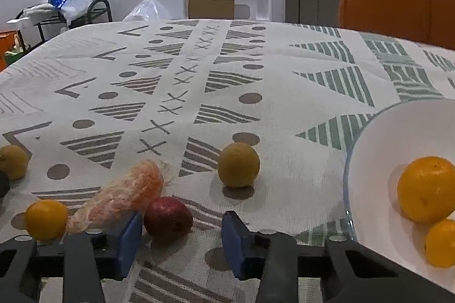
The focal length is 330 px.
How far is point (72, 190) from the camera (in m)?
0.21
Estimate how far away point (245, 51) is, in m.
0.34
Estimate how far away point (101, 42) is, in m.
0.43
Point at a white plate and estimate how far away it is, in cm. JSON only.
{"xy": [433, 131], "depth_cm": 16.7}
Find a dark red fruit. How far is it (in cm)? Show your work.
Location: (168, 219)
Edges: (154, 200), (180, 239)
Span in pixels = √((180 - 154)² + (239 - 200)²) = 47 px
True span ≈ 2.4 cm
Depth = focal length · true span / span in pixels = 330 · 2.4 / 47 = 16.9 cm
